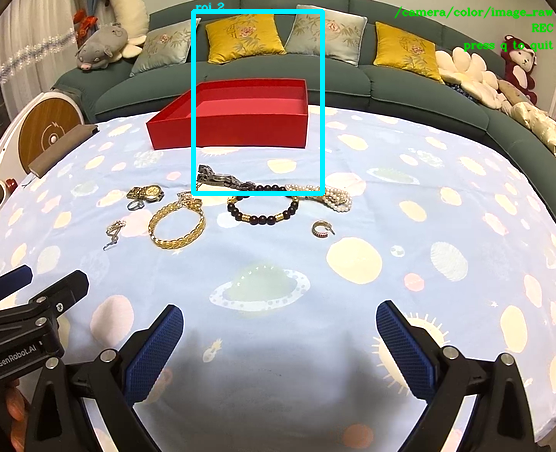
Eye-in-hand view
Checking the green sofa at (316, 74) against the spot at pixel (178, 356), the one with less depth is the spot at pixel (178, 356).
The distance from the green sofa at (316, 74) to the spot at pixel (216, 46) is 0.65 metres.
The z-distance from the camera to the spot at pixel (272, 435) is 0.10 metres.
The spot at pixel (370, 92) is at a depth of 0.82 metres.
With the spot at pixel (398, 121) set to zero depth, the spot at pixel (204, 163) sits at -0.13 metres.
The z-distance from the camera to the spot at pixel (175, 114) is 0.38 metres.
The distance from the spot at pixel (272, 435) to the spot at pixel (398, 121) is 0.54 metres.
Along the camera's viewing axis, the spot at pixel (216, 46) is 1.01 metres out.
